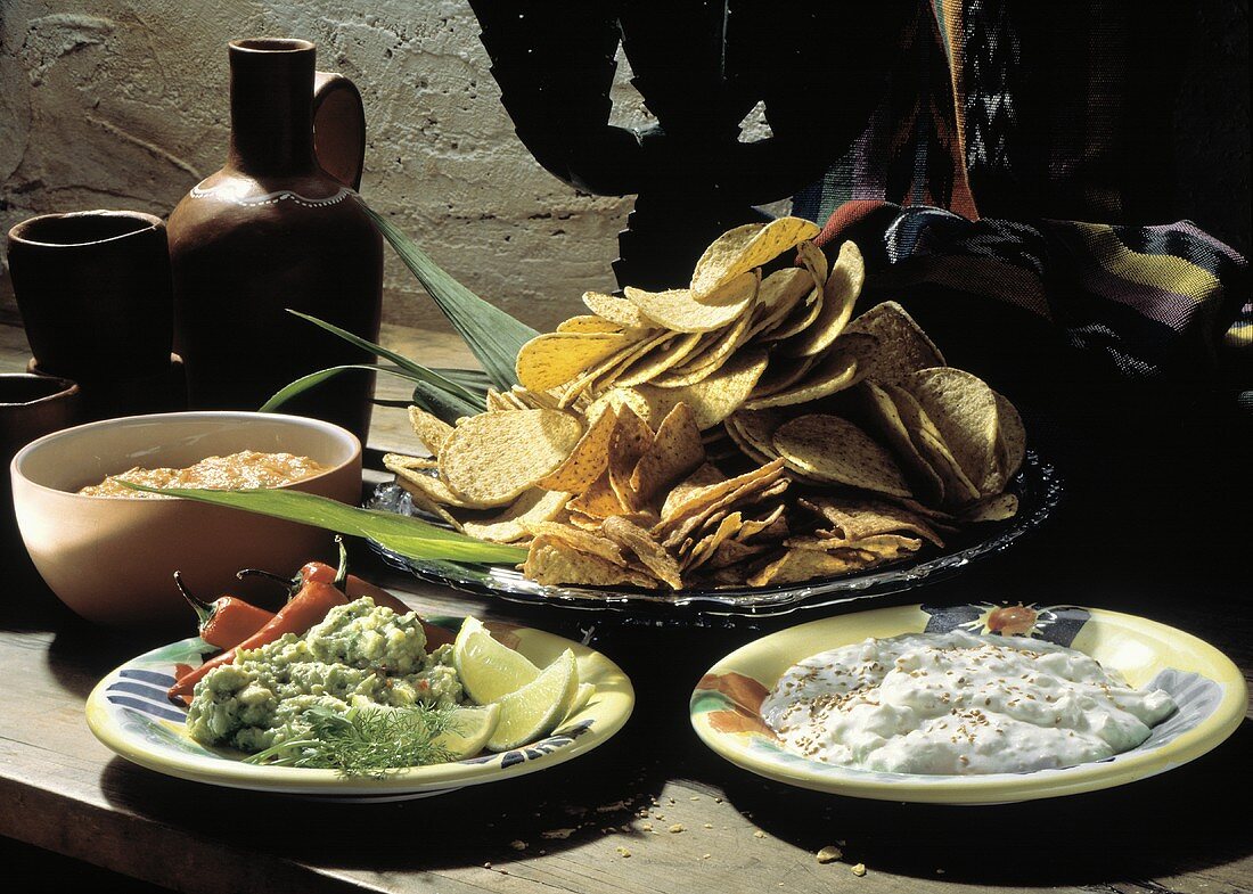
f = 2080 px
- What's the overall length of the yellow rimmed plate located at (180,756)? (Unit: cm) Format: JSON
- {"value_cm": 22.3}
- How wide should I open the fingers to get around the ceramic jug? (Unit: cm) Format: JSON
- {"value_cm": 12.3}
- What's the physical length of the tan ceramic bowl located at (166,532)? (Unit: cm) Format: JSON
- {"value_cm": 16.9}
- Regardless of distance from the camera, is the ceramic jug or the dill sprig bigger? Format: JSON
- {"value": "ceramic jug"}
- Range to the dill sprig? (Unit: cm) Format: JSON
- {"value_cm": 85.0}
- longest dimension the pile of tortilla chips
(Unit: cm) Format: JSON
- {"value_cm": 30.8}
- How far from the camera would you say the ceramic jug is? (Unit: cm) Format: JSON
- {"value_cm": 121.8}
